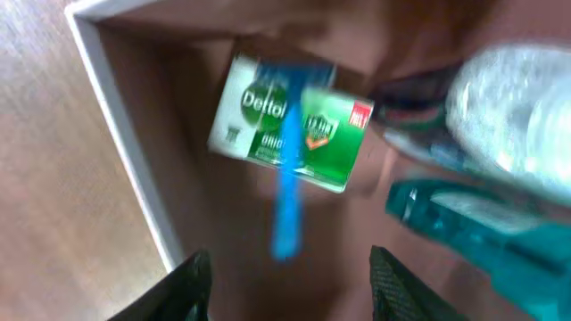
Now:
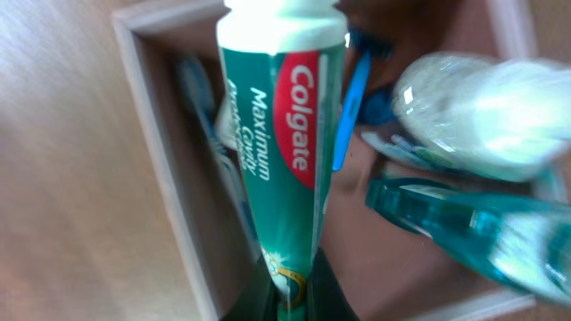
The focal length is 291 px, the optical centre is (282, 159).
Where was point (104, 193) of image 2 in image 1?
[84, 209]
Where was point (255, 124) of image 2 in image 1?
moved
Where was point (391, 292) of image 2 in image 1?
hidden
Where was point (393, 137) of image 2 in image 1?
[433, 145]
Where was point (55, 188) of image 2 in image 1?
[24, 206]
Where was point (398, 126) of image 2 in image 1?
[448, 138]
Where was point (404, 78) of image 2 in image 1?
[463, 78]
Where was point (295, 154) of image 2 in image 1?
moved
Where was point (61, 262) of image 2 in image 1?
[41, 288]
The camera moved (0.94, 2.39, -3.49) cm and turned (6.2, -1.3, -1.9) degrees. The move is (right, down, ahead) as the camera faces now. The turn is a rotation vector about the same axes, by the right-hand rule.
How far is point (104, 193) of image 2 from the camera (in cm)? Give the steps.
Match in image 1: (84, 209)
Lens distortion: small
With the camera's turn undone = (84, 209) rotated by (-6.2, 1.3, 1.9) degrees = (87, 235)
Parallax in y = 235 − 193 = 42 px
Pixels from centre = 235 − 159 = 76 px
Depth = (focal length × move down − pixels from centre × move ahead) ÷ parallax = (291 × 2.39 − 76 × (-3.49)) ÷ 42 = (695.49 − (-265.24)) ÷ 42 = 960.73 ÷ 42 = 22.9 cm
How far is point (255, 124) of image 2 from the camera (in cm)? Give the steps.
Match in image 1: it moved, so can't triangulate
Depth by eye ≈ 5.6 cm
